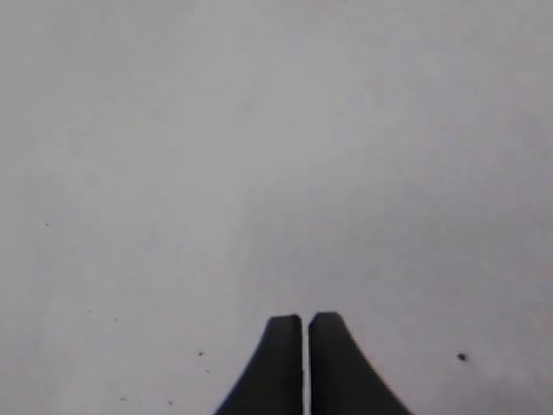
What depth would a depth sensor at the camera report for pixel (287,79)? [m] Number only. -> 0.213
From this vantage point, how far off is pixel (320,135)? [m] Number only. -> 0.199
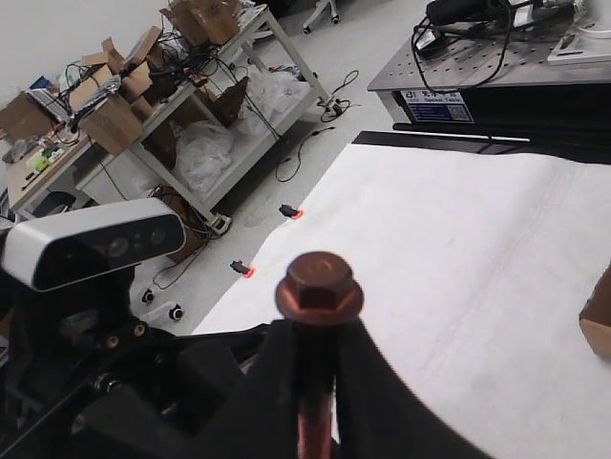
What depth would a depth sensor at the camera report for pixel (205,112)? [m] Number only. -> 2.815
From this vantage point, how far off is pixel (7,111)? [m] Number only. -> 3.088
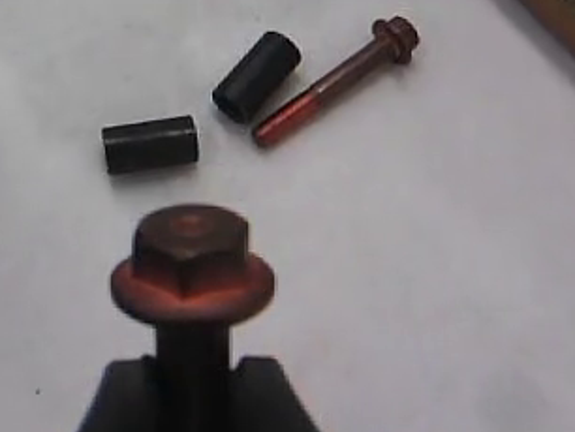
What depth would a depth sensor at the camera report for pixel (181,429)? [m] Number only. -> 0.108
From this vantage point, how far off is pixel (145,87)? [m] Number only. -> 0.346
